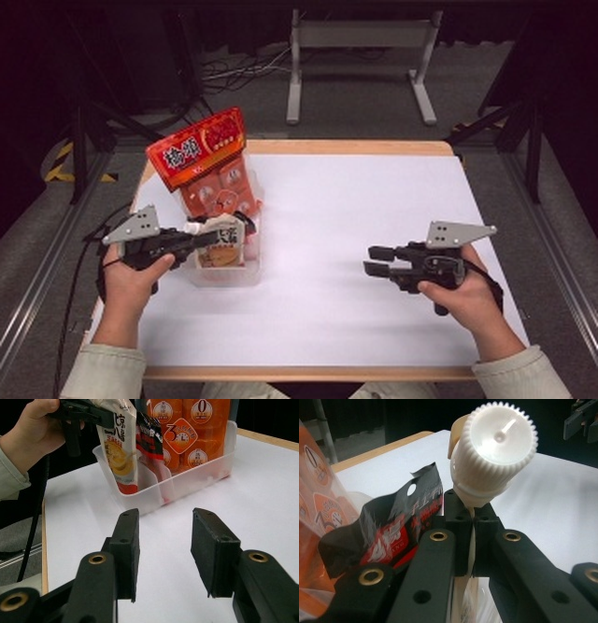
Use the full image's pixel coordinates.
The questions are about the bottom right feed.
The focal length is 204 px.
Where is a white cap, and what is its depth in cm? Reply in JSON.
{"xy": [493, 443], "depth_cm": 7.2}
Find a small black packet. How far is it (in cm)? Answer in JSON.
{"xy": [390, 524], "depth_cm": 11.8}
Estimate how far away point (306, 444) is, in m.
0.17
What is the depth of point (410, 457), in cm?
49.4
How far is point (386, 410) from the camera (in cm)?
144.2
